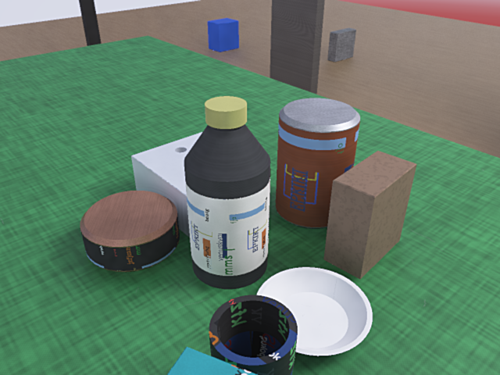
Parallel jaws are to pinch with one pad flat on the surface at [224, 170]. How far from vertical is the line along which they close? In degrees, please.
approximately 56°
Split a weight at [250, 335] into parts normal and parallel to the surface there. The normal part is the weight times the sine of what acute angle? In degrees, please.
approximately 4°
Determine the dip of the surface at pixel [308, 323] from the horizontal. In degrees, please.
approximately 0°
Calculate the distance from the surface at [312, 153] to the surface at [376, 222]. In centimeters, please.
approximately 8.2 cm
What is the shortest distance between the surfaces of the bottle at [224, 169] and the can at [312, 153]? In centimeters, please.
approximately 4.6 cm
